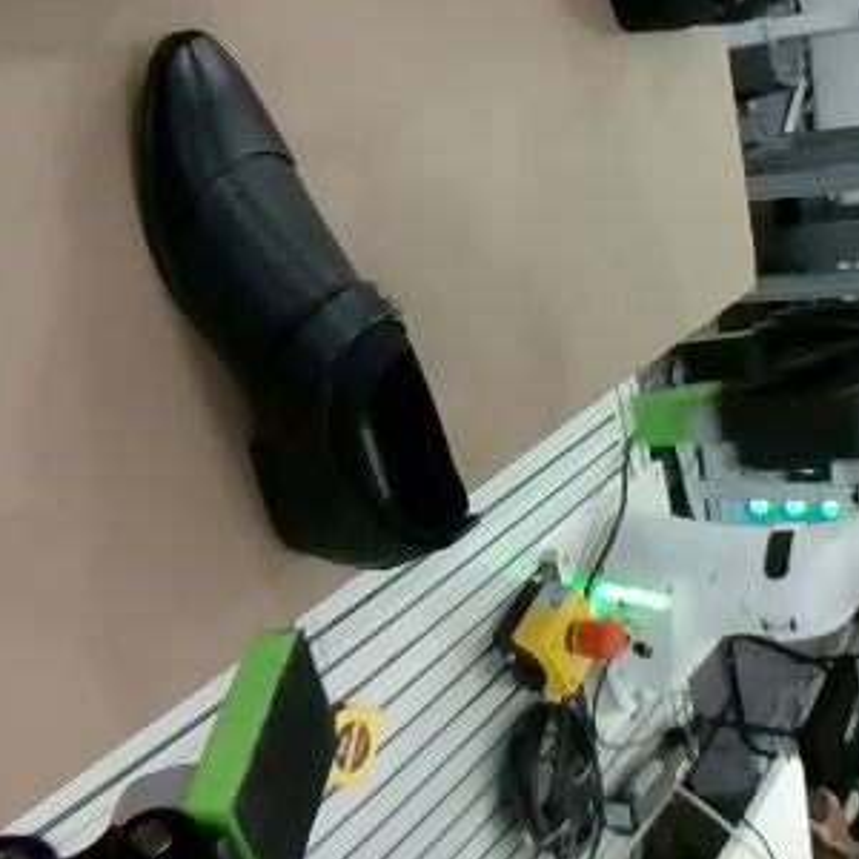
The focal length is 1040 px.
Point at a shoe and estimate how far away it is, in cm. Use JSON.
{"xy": [350, 456], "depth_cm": 45.5}
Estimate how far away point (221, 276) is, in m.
0.443
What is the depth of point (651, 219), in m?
0.903
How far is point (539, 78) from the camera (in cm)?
75.2
